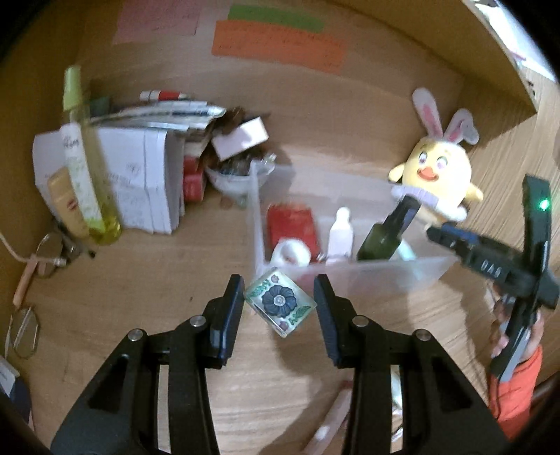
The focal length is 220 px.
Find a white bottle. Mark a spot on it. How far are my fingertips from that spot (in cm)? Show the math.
Where the fingertips would meet: at (279, 282), depth ≈ 13.1 cm
White bottle: at (341, 236), depth ≈ 27.9 cm
Ahead = object depth - fingertip depth = 27.9 - 13.1 = 14.8 cm
Right of the fingertips ≈ 8.2 cm
Down from the fingertips ≈ -2.2 cm
Total distance = sqrt(ahead^2 + right^2 + down^2) = sqrt(14.8^2 + 8.2^2 + (-2.2)^2) = 17.1 cm
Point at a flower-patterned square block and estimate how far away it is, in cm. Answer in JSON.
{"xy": [279, 300], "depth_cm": 11.4}
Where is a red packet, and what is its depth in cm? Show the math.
Location: (286, 220)
Edges: (268, 235), (316, 230)
Span in pixels = sqrt((316 - 268)^2 + (235 - 230)^2) = 48 px
Physical span ≈ 5.9 cm
Depth = focal length * physical span / span in pixels = 220 * 5.9 / 48 = 27.0 cm
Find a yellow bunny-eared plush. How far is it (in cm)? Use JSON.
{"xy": [438, 166], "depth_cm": 30.8}
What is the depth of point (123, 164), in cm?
17.9
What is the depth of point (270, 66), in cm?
26.7
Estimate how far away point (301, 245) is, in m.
0.226
